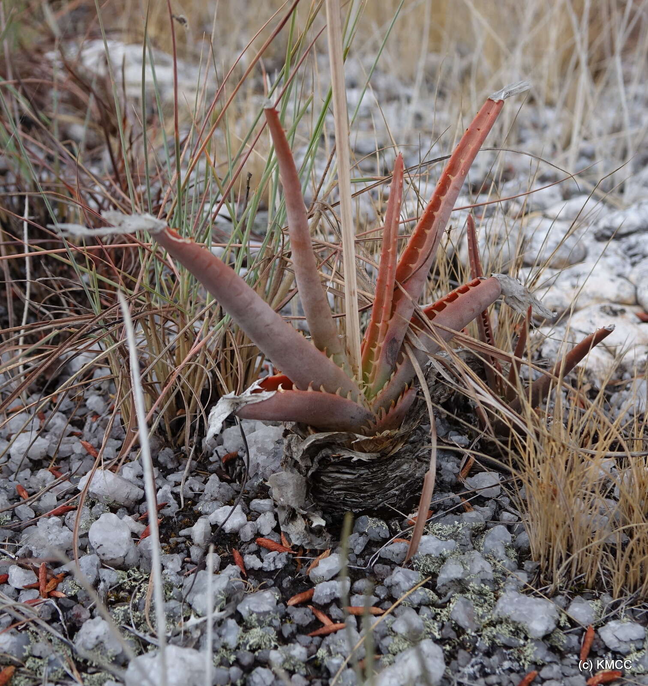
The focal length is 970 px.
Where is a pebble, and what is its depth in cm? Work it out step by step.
Pixel: (112, 488)
Endpoints: (81, 478), (142, 497)
Size in pixels = sqrt((142 - 81)^2 + (497 - 478)^2) = 64 px
True size: about 3.3 cm
Depth = focal length * true size / size in pixels = 970 * 3.3 / 64 = 50.0 cm
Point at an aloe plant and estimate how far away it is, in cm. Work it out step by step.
Pixel: (390, 317)
Endpoints: (250, 416), (524, 84)
Size in pixels = sqrt((524 - 250)^2 + (416 - 84)^2) = 430 px
True size: about 19.6 cm
Depth = focal length * true size / size in pixels = 970 * 19.6 / 430 = 44.2 cm
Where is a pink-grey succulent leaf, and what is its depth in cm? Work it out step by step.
Pixel: (431, 235)
Endpoints: (372, 389), (501, 91)
Size in pixels = sqrt((501 - 372)^2 + (389 - 91)^2) = 325 px
True size: about 15.1 cm
Depth = focal length * true size / size in pixels = 970 * 15.1 / 325 = 45.1 cm
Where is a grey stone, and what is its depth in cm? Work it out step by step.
Pixel: (528, 612)
Endpoints: (497, 601), (557, 624)
Size in pixels = sqrt((557 - 497)^2 + (624 - 601)^2) = 64 px
True size: about 2.9 cm
Depth = focal length * true size / size in pixels = 970 * 2.9 / 64 = 44.0 cm
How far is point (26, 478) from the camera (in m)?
0.539
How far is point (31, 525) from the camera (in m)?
0.497
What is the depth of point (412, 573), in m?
0.456
